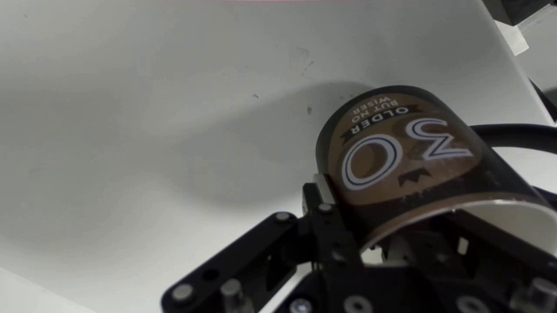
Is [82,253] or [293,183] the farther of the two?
[82,253]

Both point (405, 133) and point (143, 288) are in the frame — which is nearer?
point (405, 133)

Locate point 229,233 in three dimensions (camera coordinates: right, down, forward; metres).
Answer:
(-0.046, 0.081, 0.311)

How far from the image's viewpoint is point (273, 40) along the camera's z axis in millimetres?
195

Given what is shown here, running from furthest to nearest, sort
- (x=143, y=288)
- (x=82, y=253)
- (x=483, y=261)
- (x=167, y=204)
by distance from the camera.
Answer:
(x=143, y=288) → (x=82, y=253) → (x=167, y=204) → (x=483, y=261)

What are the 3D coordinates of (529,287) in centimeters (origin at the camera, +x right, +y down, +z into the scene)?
(7.4, 3.8, 8.6)

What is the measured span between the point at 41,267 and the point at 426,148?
46.9 cm

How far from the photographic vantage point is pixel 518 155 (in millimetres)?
223

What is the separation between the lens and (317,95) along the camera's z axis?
21.4 centimetres

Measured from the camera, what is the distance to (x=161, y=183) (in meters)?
0.279

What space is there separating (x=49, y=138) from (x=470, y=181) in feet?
1.018

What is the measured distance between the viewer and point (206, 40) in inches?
7.88

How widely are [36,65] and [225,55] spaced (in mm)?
146

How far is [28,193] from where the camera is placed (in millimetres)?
305

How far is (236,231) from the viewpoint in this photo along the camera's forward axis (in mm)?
307

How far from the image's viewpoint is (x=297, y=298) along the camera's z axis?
8.0 centimetres

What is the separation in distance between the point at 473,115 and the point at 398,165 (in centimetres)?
13.1

